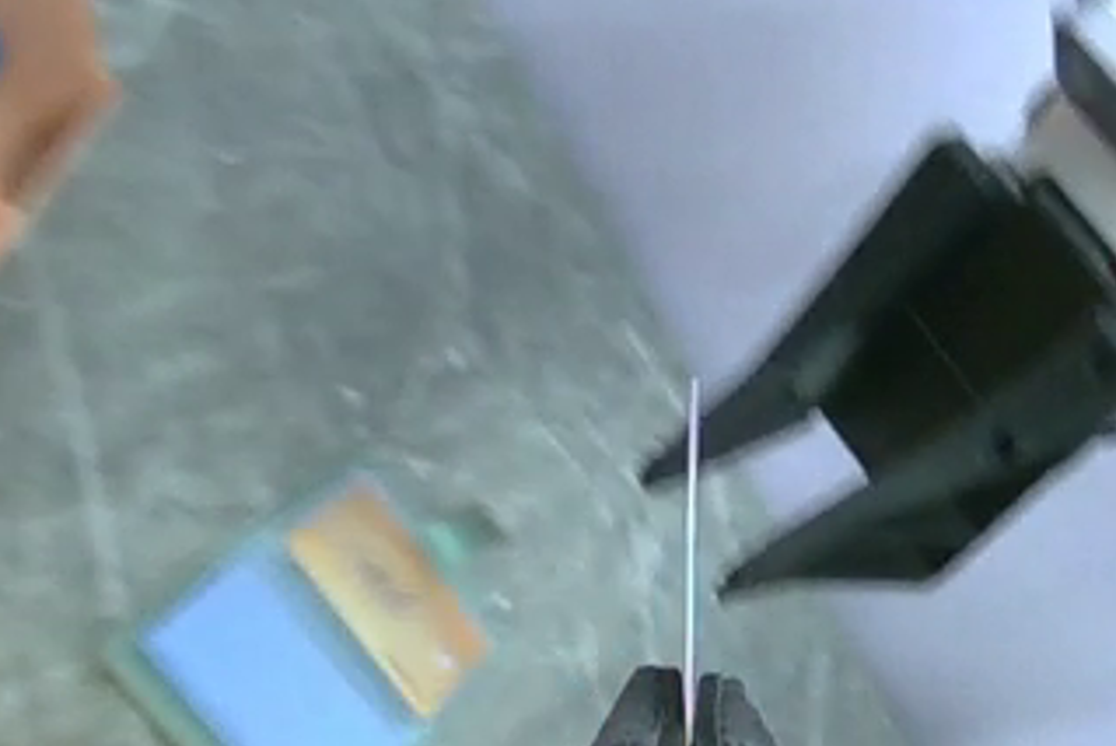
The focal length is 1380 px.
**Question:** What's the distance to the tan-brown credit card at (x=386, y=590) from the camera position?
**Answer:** About 21.1 in

